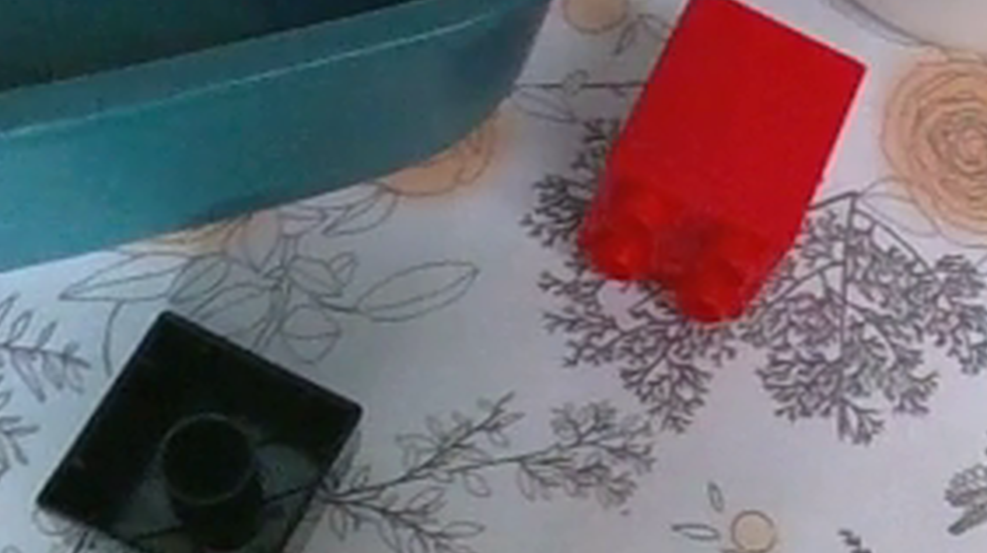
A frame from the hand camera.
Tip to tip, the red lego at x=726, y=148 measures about 4.7 cm.
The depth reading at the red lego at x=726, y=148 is 21.4 cm.
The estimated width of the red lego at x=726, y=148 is 3.0 cm.
